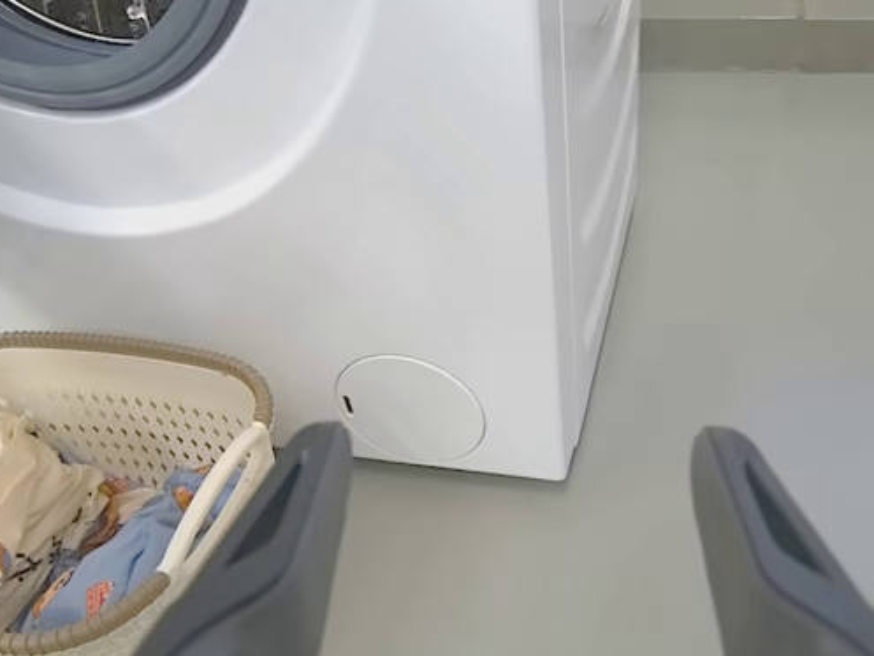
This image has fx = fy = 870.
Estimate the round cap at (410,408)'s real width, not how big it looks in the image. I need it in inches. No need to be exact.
4 inches

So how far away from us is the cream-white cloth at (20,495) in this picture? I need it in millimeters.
531 millimeters

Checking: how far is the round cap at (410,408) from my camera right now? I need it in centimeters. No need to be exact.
57 centimeters

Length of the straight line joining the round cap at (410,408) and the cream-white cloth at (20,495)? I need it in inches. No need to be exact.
10 inches

